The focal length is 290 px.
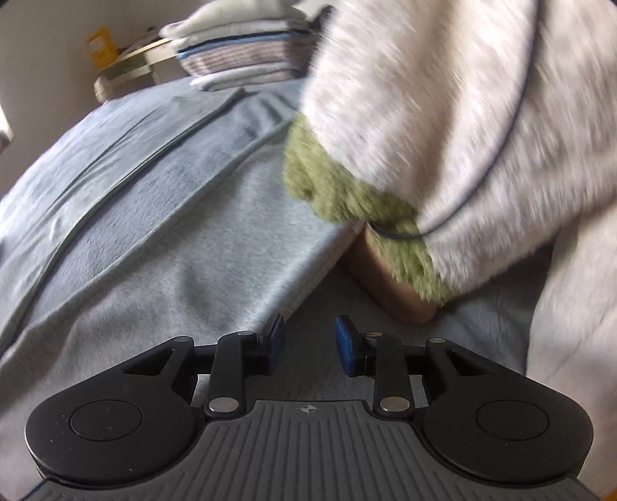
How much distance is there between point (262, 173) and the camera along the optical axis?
29.3cm

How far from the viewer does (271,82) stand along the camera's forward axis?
571mm

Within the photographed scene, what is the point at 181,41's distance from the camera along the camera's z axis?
47.1cm

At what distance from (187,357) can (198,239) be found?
176mm

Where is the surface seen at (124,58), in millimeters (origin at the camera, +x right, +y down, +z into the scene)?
(-1097, -1151, 1141)

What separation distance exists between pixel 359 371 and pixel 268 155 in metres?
0.28

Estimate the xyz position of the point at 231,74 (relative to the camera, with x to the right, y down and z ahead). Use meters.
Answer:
(-0.177, -0.407, 0.550)

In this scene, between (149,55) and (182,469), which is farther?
(149,55)

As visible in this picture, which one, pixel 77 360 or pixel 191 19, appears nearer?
pixel 77 360

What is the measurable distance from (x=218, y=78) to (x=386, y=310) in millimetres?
634

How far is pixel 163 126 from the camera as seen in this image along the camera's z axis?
45.2 centimetres

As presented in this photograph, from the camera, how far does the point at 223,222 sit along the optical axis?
9.83 inches

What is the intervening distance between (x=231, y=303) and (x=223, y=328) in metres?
0.02

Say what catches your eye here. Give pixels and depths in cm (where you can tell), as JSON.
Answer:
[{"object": "light blue garment", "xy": [162, 216], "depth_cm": 27.4}, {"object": "green cuff", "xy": [339, 193]}, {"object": "fuzzy pale sleeve", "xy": [444, 116]}]

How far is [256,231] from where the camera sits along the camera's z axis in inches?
9.31

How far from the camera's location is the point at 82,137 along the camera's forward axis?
59.7 cm

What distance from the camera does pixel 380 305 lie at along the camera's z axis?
7.28 inches

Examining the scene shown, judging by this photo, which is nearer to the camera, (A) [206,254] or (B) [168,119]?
(A) [206,254]
